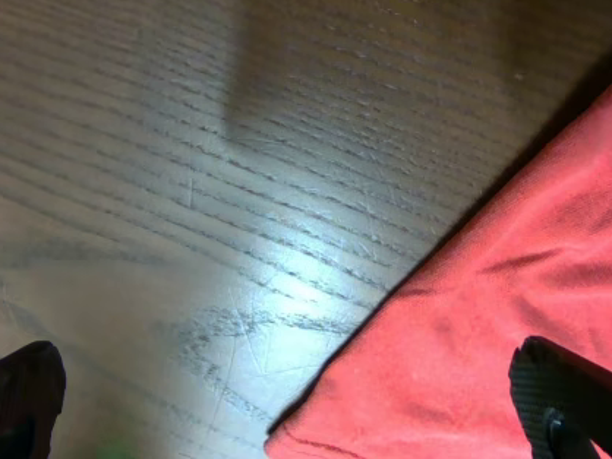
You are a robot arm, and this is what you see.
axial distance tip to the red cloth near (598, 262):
5.9 centimetres
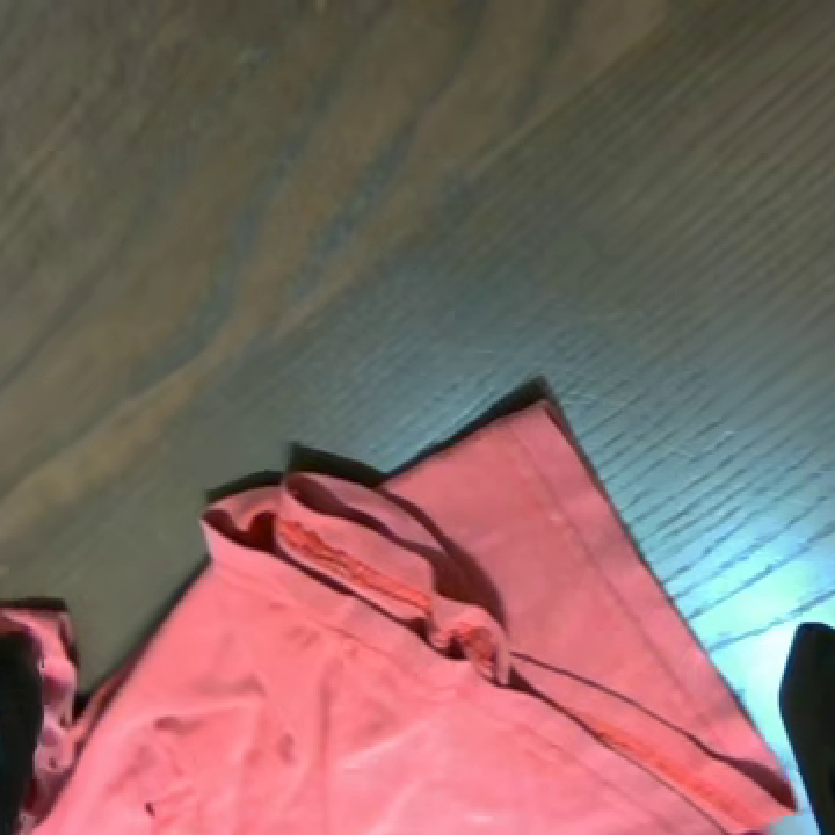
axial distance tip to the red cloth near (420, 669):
12.1 centimetres
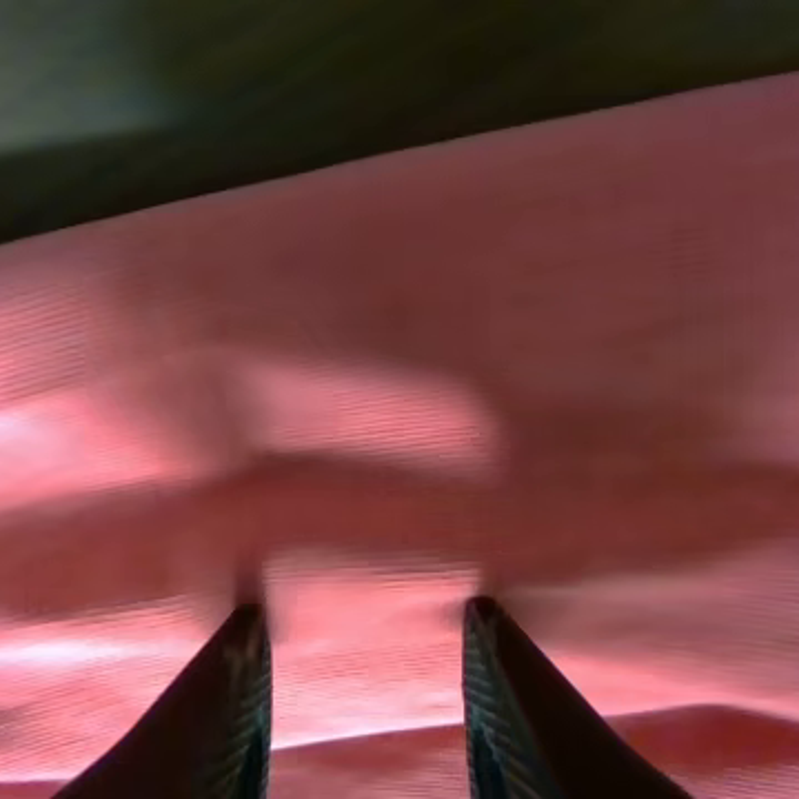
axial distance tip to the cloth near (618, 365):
1.3 centimetres
